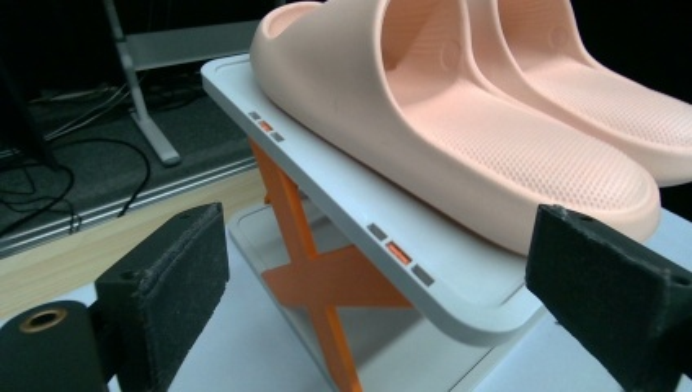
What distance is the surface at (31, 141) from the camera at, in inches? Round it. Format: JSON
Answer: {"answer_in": 45}
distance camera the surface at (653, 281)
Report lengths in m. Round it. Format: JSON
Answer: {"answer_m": 0.06}
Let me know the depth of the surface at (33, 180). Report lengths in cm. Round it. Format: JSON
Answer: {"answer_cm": 133}
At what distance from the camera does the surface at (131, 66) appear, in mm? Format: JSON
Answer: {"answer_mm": 1471}
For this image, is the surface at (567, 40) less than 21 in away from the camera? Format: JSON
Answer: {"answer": true}
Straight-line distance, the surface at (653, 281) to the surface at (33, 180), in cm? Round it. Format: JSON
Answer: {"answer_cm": 177}
